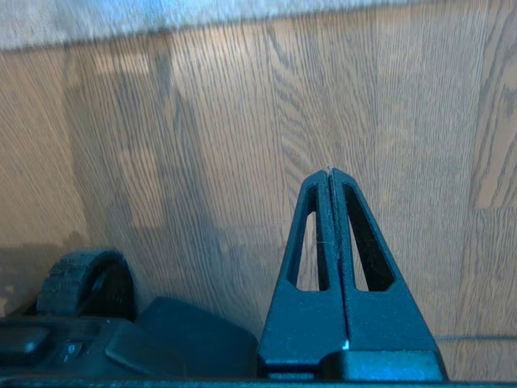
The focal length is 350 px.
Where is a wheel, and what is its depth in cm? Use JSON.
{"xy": [87, 289], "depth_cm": 45.2}
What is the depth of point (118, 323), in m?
0.376
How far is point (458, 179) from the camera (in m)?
0.465
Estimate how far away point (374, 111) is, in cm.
43.5
